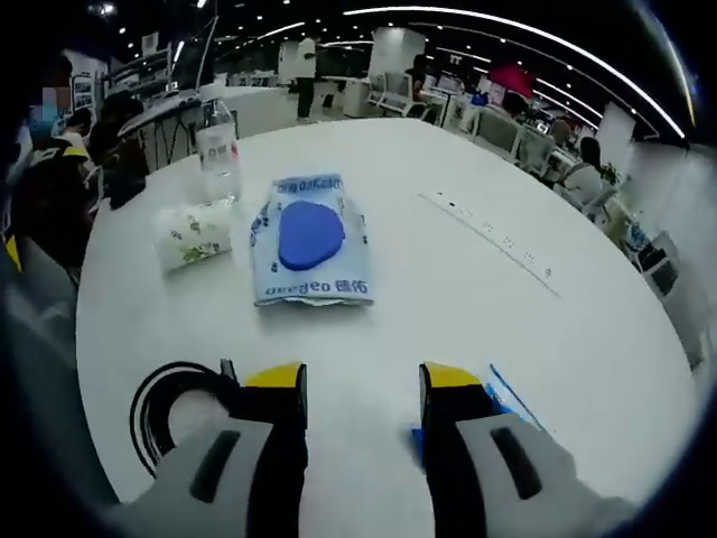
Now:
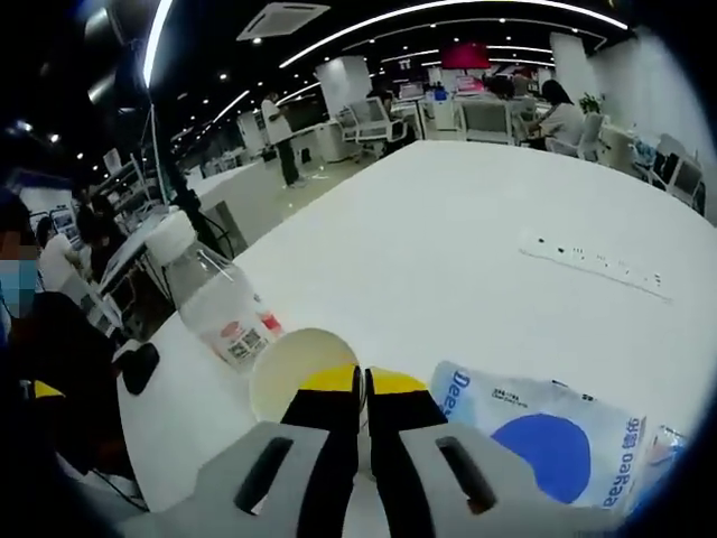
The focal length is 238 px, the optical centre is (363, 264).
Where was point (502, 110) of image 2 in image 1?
[513, 131]
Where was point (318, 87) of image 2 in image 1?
[370, 46]
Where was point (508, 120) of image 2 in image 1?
[515, 143]
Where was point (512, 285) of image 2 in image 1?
[392, 201]
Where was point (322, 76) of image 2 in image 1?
[378, 38]
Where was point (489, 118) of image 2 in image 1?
[498, 132]
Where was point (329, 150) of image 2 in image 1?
[351, 105]
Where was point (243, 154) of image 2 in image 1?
[272, 78]
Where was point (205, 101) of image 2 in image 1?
[259, 17]
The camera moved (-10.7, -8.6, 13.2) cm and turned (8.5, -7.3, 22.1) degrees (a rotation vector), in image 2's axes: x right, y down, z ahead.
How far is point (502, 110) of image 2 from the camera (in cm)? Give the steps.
Match in image 1: (513, 131)
Lens distortion: too large to triangulate
Estimated depth ≈ 129.4 cm
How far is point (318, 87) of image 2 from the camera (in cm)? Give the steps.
Match in image 1: (370, 46)
Lens distortion: too large to triangulate
Estimated depth ≈ 470.2 cm
